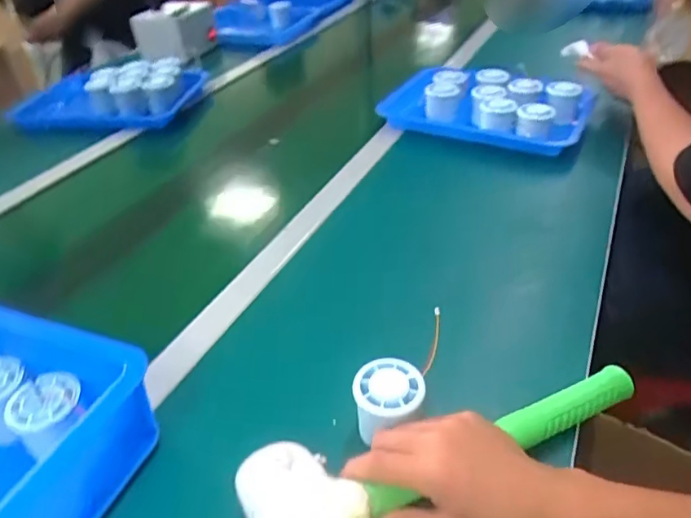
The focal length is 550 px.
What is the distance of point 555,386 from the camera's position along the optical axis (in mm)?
1028

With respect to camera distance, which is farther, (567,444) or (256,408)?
(256,408)

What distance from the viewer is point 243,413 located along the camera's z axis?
71.9 cm

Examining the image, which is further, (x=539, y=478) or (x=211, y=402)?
(x=211, y=402)

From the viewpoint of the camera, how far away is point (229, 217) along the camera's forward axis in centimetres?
273.9

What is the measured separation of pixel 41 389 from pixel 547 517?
0.40m

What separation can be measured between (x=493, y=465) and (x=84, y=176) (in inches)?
46.61

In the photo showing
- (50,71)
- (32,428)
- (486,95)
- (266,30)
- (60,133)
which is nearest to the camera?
(32,428)

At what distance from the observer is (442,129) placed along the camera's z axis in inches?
37.28

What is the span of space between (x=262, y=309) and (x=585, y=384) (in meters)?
0.38

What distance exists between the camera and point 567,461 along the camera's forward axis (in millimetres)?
463

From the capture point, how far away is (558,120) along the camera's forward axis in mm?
894

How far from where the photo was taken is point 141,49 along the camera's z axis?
143.8 cm

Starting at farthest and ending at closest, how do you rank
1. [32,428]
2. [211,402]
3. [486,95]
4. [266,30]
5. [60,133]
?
[266,30], [60,133], [486,95], [211,402], [32,428]

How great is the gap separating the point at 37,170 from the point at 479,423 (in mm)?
1148

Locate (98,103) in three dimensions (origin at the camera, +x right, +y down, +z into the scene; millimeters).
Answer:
(-477, -301, 1067)

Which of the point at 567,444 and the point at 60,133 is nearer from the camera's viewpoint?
the point at 567,444

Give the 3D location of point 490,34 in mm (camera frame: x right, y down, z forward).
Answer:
(397, -615, 1517)

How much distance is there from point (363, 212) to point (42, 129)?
0.68m

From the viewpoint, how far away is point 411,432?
1.316ft

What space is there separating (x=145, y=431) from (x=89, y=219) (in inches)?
43.80

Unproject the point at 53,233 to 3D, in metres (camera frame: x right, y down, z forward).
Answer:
(-0.747, -0.066, 1.415)

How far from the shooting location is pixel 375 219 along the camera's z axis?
850 mm
